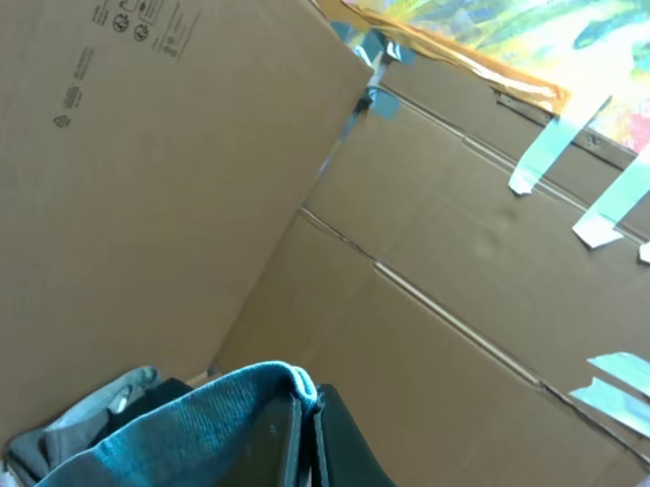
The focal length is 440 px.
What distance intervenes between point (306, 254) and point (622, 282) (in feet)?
1.93

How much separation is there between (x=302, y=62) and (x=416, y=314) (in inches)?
20.58

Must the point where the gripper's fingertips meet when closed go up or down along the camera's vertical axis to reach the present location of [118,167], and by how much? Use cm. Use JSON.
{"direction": "up", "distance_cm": 11.7}

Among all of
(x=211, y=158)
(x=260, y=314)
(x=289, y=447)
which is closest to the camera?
(x=289, y=447)

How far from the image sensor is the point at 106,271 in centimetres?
55.5

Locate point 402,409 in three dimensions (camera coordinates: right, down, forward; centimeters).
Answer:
(15.9, 34.1, 90.7)

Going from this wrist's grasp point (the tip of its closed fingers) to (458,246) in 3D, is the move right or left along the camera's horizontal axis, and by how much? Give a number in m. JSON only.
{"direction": "right", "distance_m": 0.262}

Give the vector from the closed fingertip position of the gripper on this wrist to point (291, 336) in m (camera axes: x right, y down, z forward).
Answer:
(-0.071, 0.176, 0.900)

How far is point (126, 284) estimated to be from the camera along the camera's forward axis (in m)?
0.61

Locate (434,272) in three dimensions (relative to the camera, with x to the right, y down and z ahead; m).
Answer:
(0.214, 0.057, 0.878)

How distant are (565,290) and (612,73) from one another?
38.2 centimetres

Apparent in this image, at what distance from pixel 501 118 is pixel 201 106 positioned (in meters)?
0.57

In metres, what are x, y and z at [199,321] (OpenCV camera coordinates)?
(-0.256, 0.159, 0.888)

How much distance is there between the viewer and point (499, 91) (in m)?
0.83

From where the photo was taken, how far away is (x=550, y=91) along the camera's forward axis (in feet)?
2.62

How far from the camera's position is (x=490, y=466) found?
2.775 ft

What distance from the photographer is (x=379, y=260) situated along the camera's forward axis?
915 mm

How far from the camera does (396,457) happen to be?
917mm

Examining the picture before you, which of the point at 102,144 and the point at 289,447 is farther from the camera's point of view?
the point at 102,144

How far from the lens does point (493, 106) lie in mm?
833

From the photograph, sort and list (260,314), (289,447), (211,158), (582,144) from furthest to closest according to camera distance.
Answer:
1. (260,314)
2. (582,144)
3. (211,158)
4. (289,447)

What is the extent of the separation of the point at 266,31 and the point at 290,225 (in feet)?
1.61

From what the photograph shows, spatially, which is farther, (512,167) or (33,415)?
(512,167)

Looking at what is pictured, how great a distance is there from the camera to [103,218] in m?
0.50

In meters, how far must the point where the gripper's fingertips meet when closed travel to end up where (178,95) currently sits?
0.46

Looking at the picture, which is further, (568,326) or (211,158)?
(568,326)

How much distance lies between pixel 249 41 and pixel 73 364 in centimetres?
50.8
